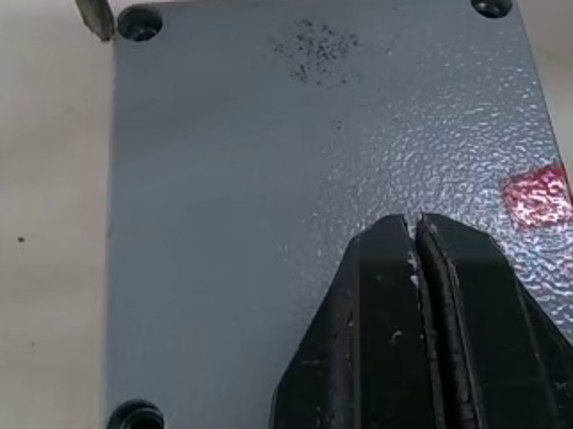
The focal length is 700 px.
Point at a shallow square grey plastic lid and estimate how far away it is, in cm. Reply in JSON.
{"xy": [280, 121], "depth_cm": 11.0}
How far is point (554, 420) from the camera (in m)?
0.060
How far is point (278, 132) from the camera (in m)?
0.109
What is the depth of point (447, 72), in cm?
11.6
